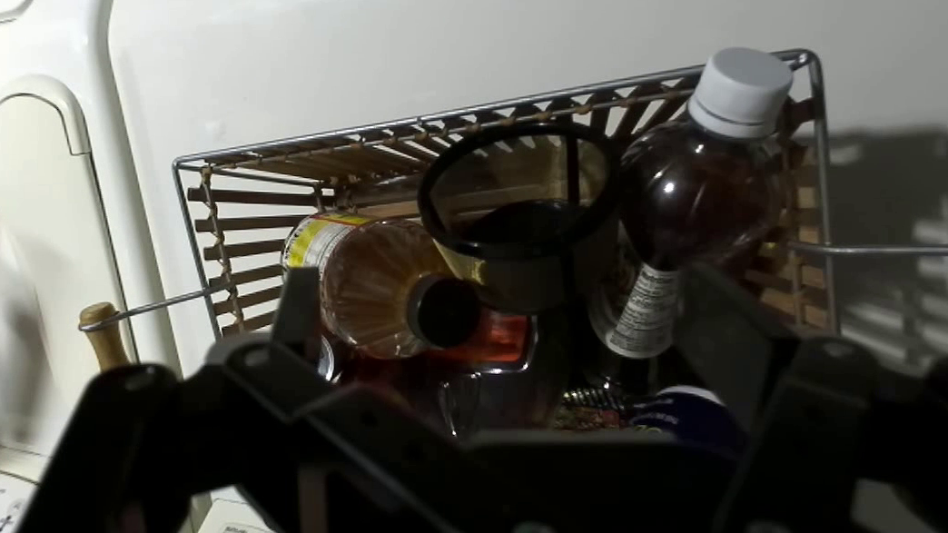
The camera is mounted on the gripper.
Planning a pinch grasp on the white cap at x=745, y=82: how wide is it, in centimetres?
About 3.0 centimetres, judging by the image.
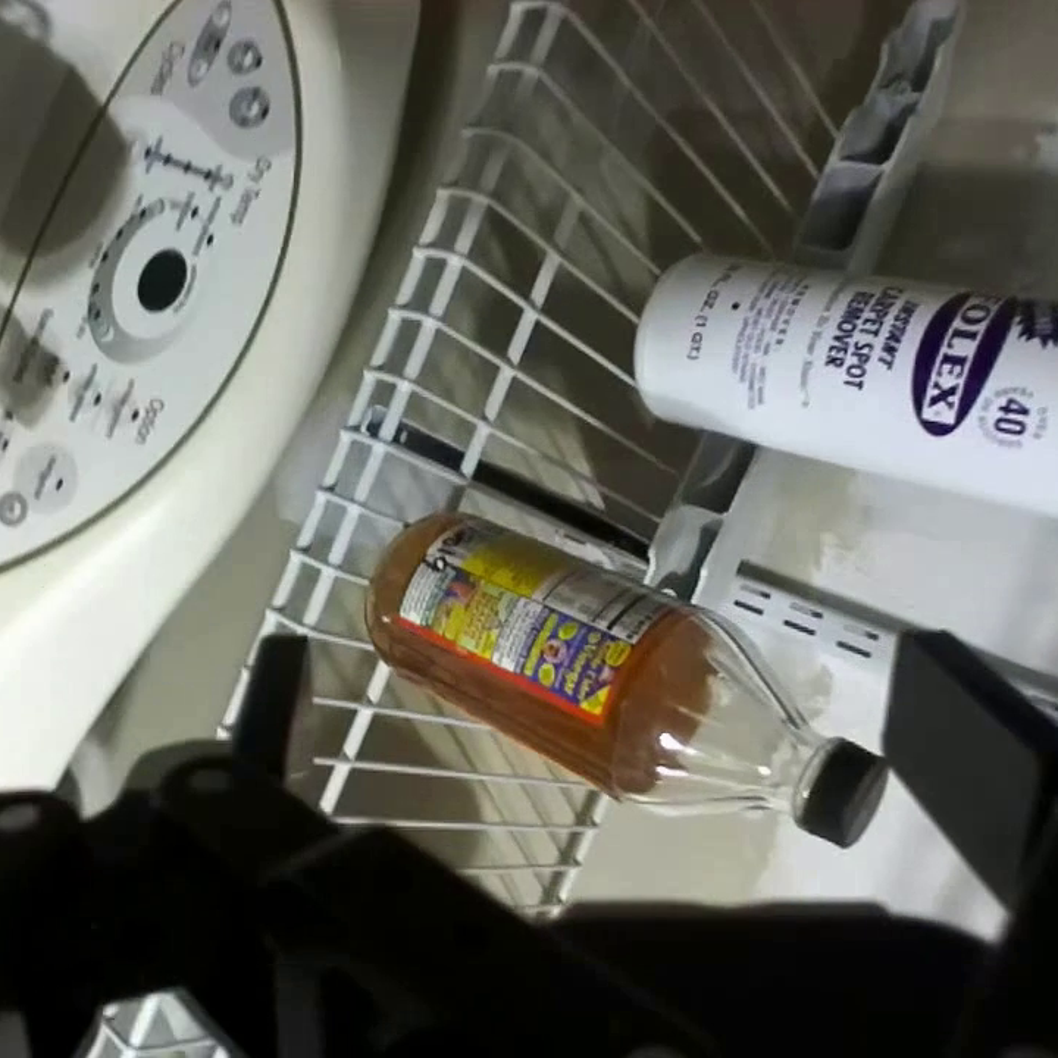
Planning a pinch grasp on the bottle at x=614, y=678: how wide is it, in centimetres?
About 6.4 centimetres, judging by the image.
